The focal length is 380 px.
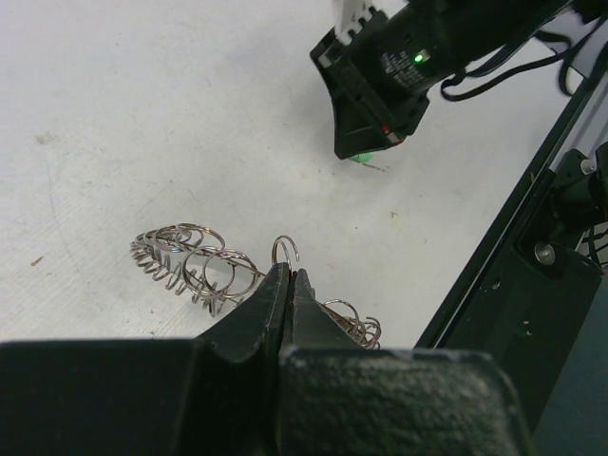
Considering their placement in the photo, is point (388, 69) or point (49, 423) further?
point (388, 69)

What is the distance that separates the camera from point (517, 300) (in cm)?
44.8

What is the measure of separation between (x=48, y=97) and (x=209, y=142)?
17.6 centimetres

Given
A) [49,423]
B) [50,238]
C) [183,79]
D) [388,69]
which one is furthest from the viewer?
[183,79]

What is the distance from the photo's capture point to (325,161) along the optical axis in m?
0.45

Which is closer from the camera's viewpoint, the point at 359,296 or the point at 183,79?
the point at 359,296

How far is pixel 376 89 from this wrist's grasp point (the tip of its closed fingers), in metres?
0.19

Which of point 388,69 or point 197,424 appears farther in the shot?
point 388,69

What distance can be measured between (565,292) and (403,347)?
0.771 feet

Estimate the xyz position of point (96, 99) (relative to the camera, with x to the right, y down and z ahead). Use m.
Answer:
(-0.227, -0.147, 0.409)

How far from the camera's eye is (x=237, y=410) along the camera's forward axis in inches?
2.13

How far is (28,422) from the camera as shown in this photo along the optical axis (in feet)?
0.10

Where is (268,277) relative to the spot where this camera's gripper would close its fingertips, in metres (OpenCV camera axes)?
(-0.006, -0.002, -0.022)

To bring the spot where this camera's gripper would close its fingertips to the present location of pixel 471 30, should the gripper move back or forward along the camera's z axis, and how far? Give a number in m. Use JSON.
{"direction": "forward", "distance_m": 0.076}

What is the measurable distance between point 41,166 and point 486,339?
517 mm

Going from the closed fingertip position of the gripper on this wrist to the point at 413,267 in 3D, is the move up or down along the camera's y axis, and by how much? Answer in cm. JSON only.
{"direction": "down", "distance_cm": 2.4}

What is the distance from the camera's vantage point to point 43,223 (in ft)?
1.19

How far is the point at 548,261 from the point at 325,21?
43.1cm

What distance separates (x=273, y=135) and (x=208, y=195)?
107mm

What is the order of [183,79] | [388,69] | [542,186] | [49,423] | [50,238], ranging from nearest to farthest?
[49,423] → [388,69] → [50,238] → [183,79] → [542,186]

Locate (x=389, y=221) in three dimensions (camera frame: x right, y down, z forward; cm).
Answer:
(10.4, -1.2, 44.2)

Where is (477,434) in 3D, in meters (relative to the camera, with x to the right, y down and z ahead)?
(0.014, 0.016, 0.029)

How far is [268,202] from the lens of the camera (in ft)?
1.37

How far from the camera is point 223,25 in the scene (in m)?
0.47

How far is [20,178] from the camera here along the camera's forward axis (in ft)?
1.21

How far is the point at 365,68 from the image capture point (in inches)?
10.73

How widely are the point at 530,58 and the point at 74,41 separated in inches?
25.04
